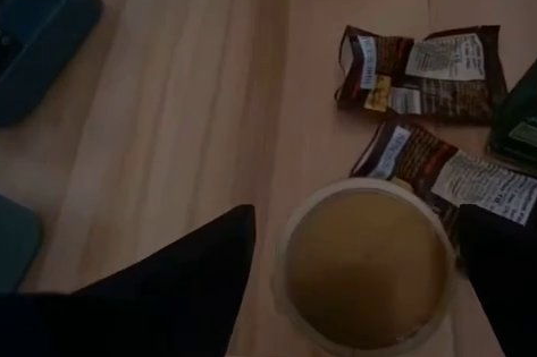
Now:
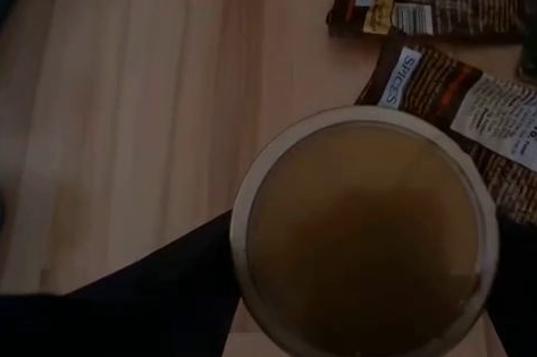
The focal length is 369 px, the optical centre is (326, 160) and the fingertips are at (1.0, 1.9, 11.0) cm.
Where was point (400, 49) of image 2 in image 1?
[393, 127]
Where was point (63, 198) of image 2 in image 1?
[96, 227]
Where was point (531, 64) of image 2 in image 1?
[496, 144]
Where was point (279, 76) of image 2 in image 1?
[294, 136]
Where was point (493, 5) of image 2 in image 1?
[468, 94]
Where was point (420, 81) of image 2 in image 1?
[409, 152]
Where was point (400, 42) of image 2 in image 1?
[394, 122]
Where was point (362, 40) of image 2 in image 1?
[364, 114]
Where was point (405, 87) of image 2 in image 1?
[397, 157]
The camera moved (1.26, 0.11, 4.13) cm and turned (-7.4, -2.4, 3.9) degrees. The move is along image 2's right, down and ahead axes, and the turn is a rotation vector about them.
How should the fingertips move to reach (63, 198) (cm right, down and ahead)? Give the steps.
Same point in image 1: (96, 227)
Lens distortion: small
Without the rotation = (96, 227) rotated by (7.4, 2.4, -3.9) degrees = (124, 192)
Disparity in x = 124 - 63 = 61 px
Pixels from centre = 124 - 326 = -202 px
Depth = (focal length × move right - pixels from centre × move ahead) / disparity = (369 × 1.26 - (-202) × 4.13) / 61 = (464.94 - (-834.26)) / 61 = 1299.2 / 61 = 21.3 cm
Right of the camera ≈ -15.4 cm
Down from the camera ≈ 2.3 cm
Offset = (right, down, depth) - fingertips = (-15.4, 2.3, 21.3) - (1.0, 1.9, 11.0) = (-16.4, 0.4, 10.3) cm
Would closing now pinch that exact spot? no
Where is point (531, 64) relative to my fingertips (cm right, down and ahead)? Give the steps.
Same point in image 1: (496, 144)
Lens distortion: small, but there's too little parallax to triangulate reliably
Depth by eye ≈ 18.4 cm
Right of the camera ≈ 10.4 cm
Down from the camera ≈ -4.9 cm
Offset = (right, down, depth) - fingertips = (10.4, -4.9, 18.4) - (1.0, 1.9, 11.0) = (9.4, -6.8, 7.4) cm
Would closing now pinch that exact spot? no
